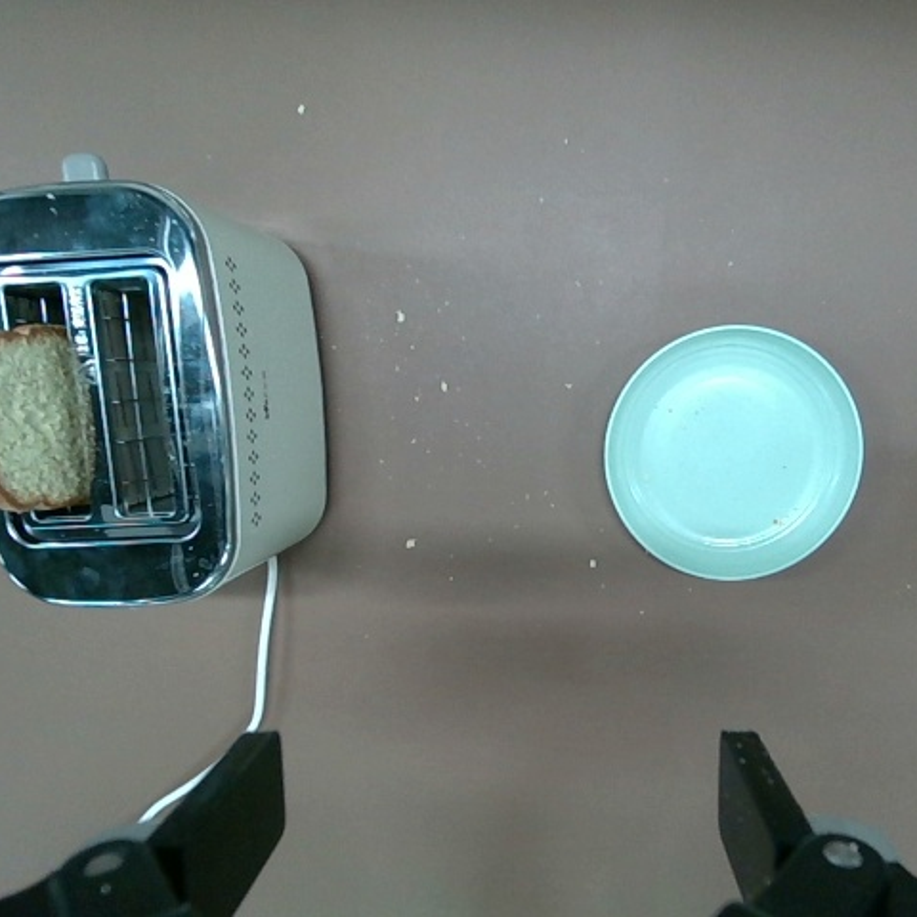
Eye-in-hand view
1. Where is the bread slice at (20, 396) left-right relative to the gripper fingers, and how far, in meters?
left 0.285
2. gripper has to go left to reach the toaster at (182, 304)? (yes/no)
Yes
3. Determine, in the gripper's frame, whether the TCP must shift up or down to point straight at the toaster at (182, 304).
up
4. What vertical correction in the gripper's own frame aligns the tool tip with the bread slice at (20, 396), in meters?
up 0.080
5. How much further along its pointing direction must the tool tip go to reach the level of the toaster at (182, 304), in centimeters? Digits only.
26.4
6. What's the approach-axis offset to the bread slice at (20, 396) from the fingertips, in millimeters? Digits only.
251
